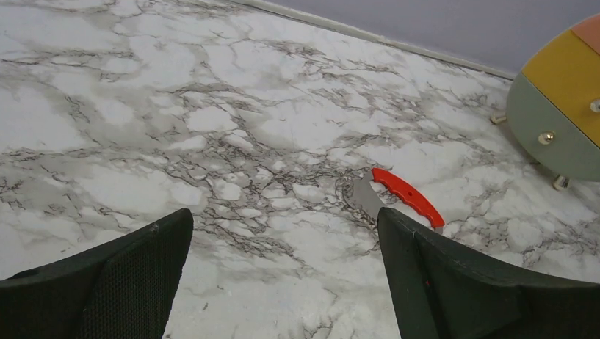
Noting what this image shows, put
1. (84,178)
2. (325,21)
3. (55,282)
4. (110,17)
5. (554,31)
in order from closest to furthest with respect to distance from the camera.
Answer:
(55,282) → (84,178) → (110,17) → (325,21) → (554,31)

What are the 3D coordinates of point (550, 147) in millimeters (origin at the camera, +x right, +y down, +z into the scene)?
(408, -35, 513)

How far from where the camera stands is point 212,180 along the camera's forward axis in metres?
0.34

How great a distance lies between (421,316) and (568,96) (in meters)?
0.55

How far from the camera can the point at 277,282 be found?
30.7 centimetres

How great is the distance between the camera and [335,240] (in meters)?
0.35

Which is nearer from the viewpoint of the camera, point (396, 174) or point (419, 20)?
point (396, 174)

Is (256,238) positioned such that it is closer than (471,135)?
Yes

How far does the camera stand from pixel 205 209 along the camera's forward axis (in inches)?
12.65

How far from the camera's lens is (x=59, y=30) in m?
0.38

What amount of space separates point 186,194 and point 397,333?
0.844ft

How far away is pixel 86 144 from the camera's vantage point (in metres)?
0.32

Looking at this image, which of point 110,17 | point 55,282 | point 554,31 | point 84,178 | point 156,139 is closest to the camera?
point 55,282

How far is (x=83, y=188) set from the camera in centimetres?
29.3

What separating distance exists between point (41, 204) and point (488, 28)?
30.60 inches

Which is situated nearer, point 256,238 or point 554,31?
point 256,238

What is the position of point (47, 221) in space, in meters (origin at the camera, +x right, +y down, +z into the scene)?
(-0.217, 0.045, 0.269)

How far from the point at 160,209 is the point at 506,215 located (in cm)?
47.1

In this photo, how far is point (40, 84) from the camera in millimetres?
334

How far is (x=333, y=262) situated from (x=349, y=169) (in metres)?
0.13

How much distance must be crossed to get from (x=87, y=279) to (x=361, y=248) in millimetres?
314

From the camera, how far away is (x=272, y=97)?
436mm

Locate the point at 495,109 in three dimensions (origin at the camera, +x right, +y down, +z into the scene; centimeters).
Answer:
(38.2, -11.7, 61.9)
